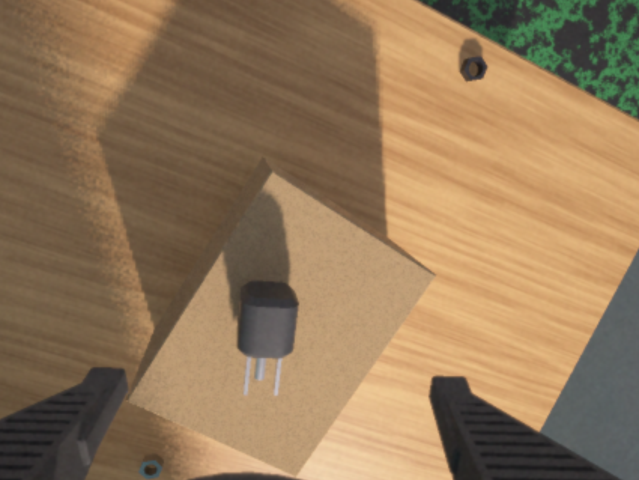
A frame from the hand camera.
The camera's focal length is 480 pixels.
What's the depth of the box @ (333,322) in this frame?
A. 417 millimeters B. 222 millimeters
B.
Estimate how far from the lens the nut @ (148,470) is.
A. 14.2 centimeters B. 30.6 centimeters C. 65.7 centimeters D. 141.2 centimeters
B.
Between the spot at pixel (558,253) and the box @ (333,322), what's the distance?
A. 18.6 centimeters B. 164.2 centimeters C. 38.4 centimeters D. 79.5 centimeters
A.
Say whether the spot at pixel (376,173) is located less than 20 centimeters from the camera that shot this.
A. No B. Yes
A.
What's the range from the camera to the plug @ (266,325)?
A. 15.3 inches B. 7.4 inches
B.
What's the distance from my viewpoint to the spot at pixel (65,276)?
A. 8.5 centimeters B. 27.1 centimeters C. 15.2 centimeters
B.
